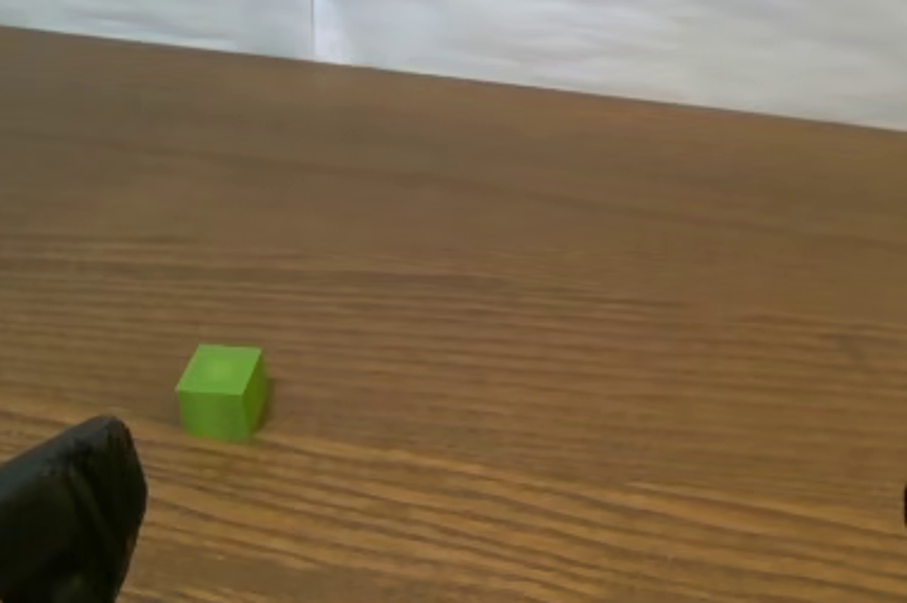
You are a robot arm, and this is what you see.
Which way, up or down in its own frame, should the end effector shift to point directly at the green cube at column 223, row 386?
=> It's down in the gripper's frame.
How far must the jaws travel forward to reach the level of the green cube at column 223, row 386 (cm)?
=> Estimated 16.6 cm.
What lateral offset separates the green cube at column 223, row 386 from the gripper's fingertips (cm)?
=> 12.0 cm to the left or so.
